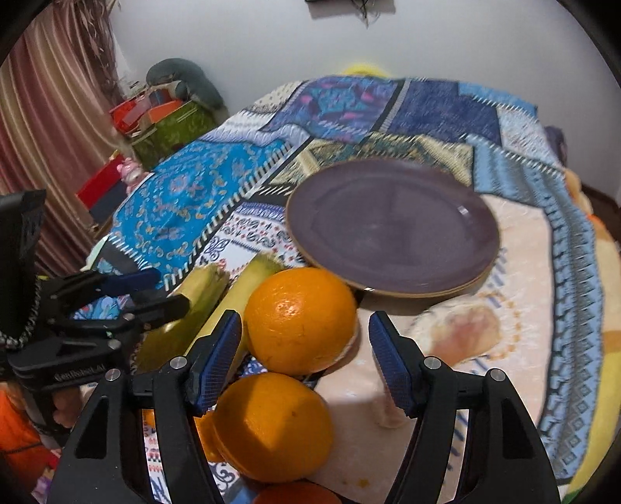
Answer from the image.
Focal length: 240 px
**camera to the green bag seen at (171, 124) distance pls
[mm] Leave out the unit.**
1088

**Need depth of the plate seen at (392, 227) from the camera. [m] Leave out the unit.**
0.195

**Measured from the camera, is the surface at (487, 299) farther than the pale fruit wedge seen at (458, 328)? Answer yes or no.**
yes

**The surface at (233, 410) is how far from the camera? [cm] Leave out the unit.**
9.0

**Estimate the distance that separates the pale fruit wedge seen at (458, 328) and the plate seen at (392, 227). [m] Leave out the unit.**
0.104

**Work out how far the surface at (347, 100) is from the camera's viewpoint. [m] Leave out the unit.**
0.383

